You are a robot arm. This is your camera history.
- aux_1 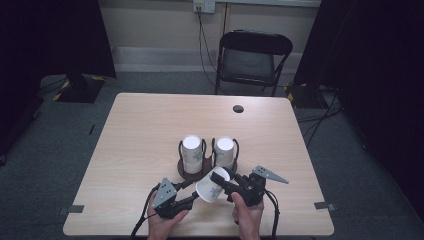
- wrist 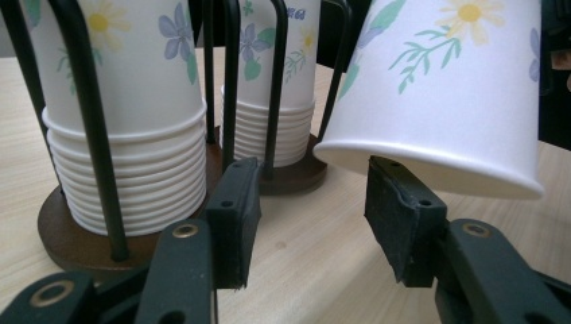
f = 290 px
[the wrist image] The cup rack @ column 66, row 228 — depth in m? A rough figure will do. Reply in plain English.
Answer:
It's roughly 0.15 meters from the lens.
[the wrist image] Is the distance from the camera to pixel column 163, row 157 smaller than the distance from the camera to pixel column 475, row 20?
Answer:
no
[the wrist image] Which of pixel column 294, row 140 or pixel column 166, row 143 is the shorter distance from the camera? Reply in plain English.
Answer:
The nearer one is pixel column 166, row 143.
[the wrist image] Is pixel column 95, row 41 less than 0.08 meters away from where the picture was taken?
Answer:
no
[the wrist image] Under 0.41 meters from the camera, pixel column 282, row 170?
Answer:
yes
